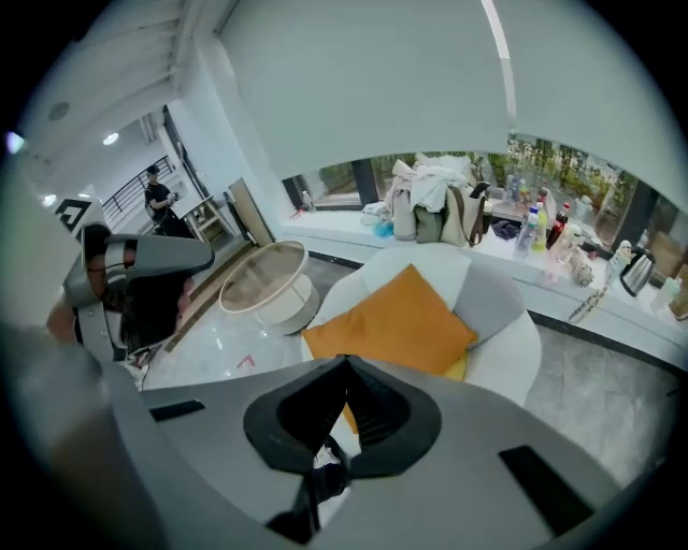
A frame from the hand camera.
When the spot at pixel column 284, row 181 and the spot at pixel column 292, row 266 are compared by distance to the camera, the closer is the spot at pixel column 292, row 266.
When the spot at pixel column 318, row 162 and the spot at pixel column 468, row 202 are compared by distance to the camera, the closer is the spot at pixel column 468, row 202.
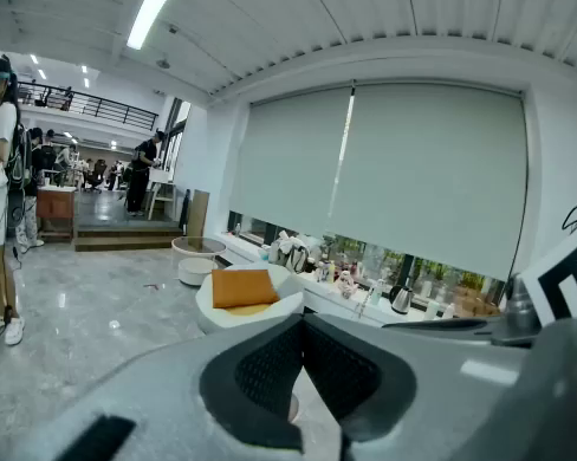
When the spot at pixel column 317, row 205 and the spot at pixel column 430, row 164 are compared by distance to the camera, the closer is the spot at pixel column 430, row 164.
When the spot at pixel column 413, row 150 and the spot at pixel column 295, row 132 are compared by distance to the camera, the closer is the spot at pixel column 413, row 150.
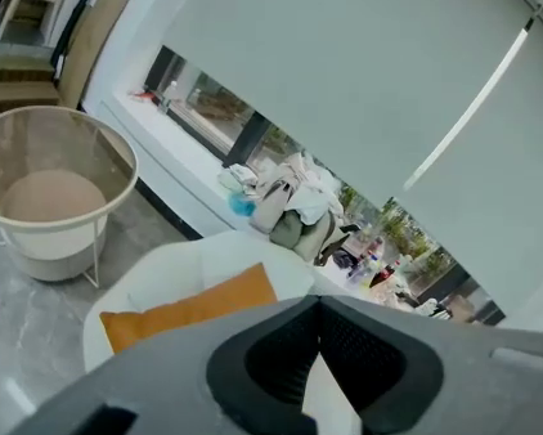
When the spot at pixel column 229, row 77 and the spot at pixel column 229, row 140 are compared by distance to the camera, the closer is the spot at pixel column 229, row 77.
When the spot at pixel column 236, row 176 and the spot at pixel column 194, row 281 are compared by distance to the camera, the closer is the spot at pixel column 194, row 281.
